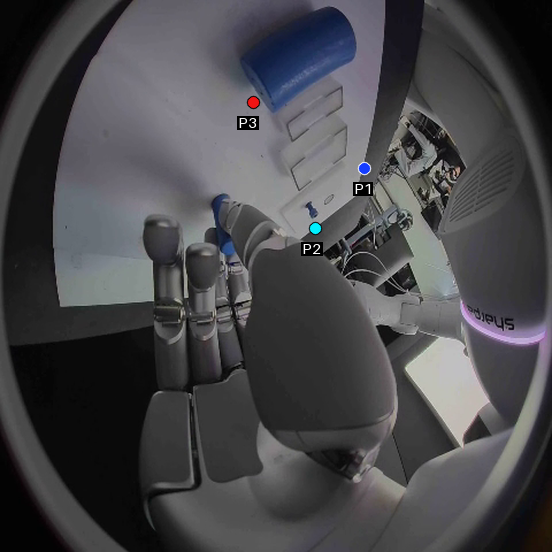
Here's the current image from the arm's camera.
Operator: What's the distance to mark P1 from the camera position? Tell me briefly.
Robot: It's roughly 243 millimeters from the lens.
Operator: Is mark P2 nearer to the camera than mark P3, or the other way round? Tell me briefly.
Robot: I'd say mark P3.
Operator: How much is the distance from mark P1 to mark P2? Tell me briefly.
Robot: Roughly 162 millimeters in a straight line.
